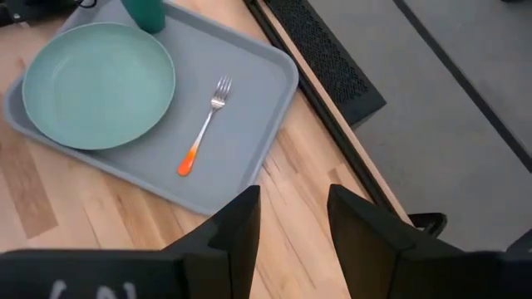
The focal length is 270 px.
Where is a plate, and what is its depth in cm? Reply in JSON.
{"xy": [98, 85], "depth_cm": 50.7}
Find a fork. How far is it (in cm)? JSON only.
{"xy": [219, 99], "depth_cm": 53.0}
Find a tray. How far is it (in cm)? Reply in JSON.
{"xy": [213, 52], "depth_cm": 55.9}
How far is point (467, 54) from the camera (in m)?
1.820
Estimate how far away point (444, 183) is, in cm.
150.4
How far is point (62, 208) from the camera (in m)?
0.441
